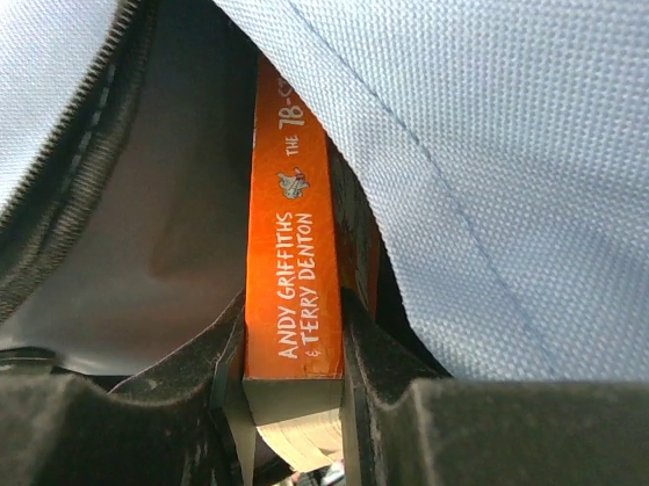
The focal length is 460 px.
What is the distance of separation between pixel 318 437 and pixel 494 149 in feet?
0.299

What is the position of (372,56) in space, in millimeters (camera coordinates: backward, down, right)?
(-83, -34, 9)

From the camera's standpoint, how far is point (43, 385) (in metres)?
0.036

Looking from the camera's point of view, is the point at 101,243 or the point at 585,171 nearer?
the point at 585,171

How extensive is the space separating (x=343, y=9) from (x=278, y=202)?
57 mm

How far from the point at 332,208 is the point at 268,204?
0.058 feet

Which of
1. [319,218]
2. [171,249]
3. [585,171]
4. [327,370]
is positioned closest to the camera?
[585,171]

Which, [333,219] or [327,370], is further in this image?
[333,219]

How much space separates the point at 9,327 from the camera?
140 mm

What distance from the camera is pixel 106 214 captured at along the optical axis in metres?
0.136

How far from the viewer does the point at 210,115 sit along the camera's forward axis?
149mm

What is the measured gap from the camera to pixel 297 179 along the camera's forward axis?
13.0cm

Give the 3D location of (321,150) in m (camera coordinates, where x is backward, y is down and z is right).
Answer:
(-0.135, -0.028, -0.001)

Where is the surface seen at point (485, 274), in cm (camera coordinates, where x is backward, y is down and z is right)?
(-8.9, 0.6, 3.1)

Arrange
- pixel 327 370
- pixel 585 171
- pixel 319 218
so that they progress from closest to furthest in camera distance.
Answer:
pixel 585 171 < pixel 327 370 < pixel 319 218

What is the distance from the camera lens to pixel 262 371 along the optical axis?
10.2 cm

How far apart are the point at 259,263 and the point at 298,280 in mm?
11

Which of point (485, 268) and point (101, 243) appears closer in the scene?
point (485, 268)

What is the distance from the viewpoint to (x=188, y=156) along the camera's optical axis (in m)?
0.148

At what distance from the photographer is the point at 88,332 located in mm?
147

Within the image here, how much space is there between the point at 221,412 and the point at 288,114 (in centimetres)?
9.5

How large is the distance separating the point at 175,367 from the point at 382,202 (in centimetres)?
5.4

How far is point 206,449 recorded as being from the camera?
6.8 centimetres
